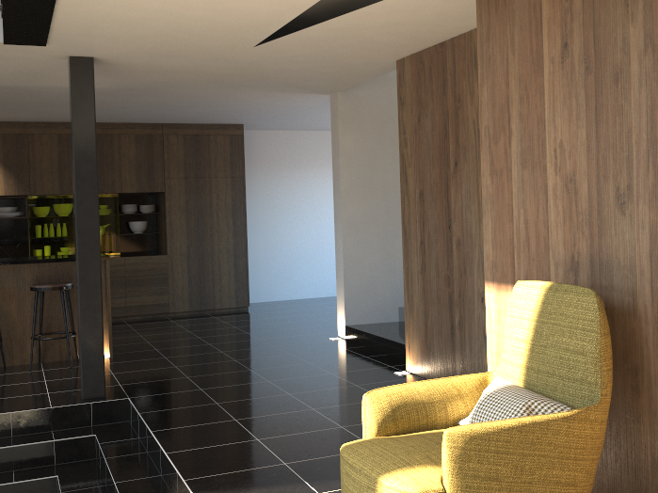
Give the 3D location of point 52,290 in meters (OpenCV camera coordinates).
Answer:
(-2.60, 0.41, 8.12)

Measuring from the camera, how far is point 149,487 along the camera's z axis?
5.09 meters

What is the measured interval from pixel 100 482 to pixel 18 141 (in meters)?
6.53

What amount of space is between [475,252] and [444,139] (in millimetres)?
954

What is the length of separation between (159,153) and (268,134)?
207 centimetres

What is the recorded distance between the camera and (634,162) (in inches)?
127

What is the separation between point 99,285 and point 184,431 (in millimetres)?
1681

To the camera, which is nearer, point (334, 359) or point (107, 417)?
point (107, 417)

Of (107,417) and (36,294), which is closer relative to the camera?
(107,417)

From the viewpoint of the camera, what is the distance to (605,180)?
3406 mm

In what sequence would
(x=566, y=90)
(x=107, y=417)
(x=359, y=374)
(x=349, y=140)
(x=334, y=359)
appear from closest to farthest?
(x=566, y=90), (x=107, y=417), (x=359, y=374), (x=334, y=359), (x=349, y=140)

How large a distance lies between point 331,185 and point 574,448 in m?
10.7

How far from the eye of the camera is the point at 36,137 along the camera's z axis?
1117 centimetres

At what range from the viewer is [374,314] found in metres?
9.21

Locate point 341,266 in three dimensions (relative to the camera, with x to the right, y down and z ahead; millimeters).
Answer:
(138, 220, 9168)

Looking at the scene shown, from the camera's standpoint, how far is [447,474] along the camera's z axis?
2853 mm

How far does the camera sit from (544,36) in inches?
148

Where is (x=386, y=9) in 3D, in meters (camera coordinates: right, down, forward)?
(0.37, -1.51, 5.26)

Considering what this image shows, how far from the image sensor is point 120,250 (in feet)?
39.3

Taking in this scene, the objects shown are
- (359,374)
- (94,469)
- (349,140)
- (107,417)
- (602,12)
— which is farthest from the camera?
(349,140)

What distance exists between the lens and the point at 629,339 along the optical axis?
10.9 feet

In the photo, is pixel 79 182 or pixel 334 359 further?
pixel 334 359

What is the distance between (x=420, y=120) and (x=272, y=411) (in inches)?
102
